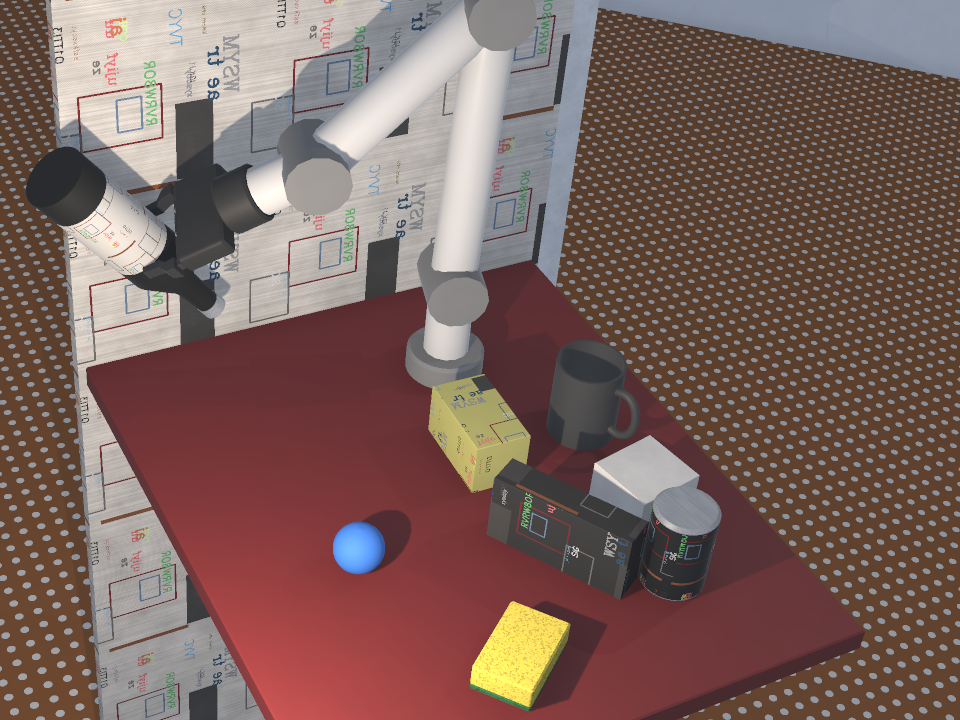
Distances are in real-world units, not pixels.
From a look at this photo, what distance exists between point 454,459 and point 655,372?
1621 millimetres

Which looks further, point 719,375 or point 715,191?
point 715,191

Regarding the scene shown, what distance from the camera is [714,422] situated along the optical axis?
11.231 ft

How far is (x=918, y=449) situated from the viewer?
3.418m

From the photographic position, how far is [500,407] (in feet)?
6.420

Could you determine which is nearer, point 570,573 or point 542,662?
point 542,662

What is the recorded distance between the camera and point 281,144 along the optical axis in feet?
6.028

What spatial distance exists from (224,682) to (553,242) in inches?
52.10

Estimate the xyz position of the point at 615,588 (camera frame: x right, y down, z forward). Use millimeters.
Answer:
(148, 249, 1824)

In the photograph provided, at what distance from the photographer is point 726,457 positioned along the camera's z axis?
3342mm

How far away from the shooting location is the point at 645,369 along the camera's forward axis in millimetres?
3537

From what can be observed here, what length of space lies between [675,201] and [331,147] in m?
2.343

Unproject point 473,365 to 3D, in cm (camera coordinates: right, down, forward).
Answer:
(-0.8, 0.7, 207.0)

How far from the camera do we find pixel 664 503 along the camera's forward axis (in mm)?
1796

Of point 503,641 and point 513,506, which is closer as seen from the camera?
point 503,641

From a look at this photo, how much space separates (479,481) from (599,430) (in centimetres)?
16.8

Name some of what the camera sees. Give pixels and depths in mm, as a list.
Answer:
- sponge (519, 656): 1711 mm

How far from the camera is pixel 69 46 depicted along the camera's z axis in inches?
69.91
